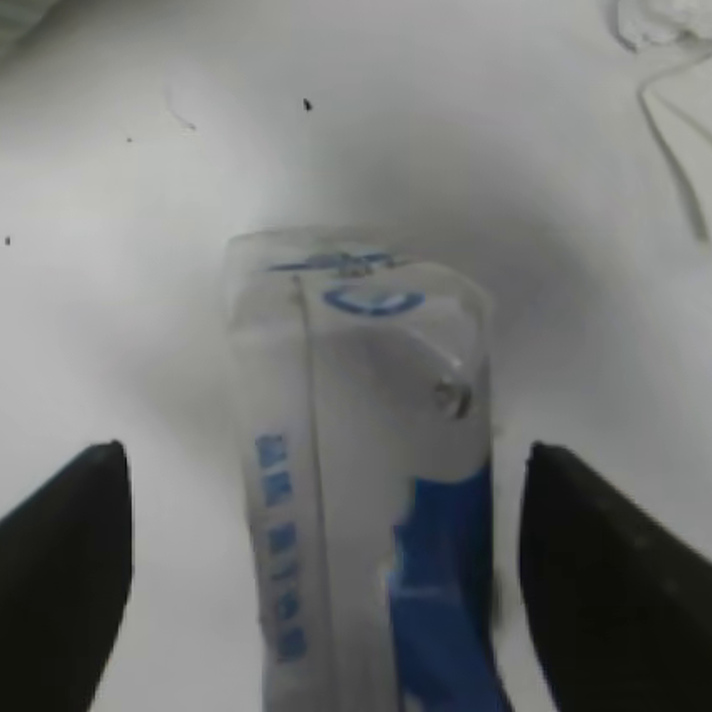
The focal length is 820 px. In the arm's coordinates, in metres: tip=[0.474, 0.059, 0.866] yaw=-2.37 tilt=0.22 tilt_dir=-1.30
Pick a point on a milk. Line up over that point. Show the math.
Milk: pixel (359, 462)
Going straight down, the gripper lands at: (328, 509)
Offset right in the picture ≈ 0.003 m
Offset up in the picture ≈ 0.011 m
Picture right, in the arm's axes = (cos(yaw), sin(yaw)) = (cos(-2.37), sin(-2.37)) = (-0.717, -0.697)
Picture up, in the arm's axes = (-sin(yaw), cos(yaw)) = (0.697, -0.717)
Move = offset right × picture right + offset up × picture up = 0.003 × (-0.717, -0.697) + 0.011 × (0.697, -0.717) = (0.006, -0.010) m
Goal = tip + move = (0.474, 0.059) + (0.006, -0.010) = (0.480, 0.049) m
Distance to move = √(0.006² + (-0.010)²) = 0.012 m
Lined up already (within 0.02 m)? 0.012 < 0.02, so yes
